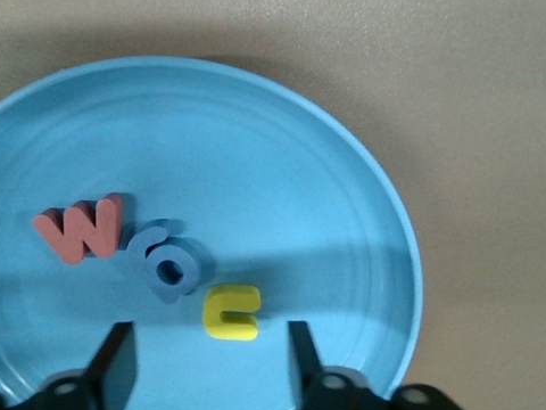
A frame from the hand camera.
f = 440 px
[INFO] further back: the blue plate at (215, 120) or the spot at pixel (453, 231): the spot at pixel (453, 231)
[INFO] the spot at pixel (355, 166) depth value: 16.1 cm
[INFO] viewer distance to the blue letter at (166, 259): 17.5 cm
[INFO] range to the spot at pixel (421, 138): 17.8 cm
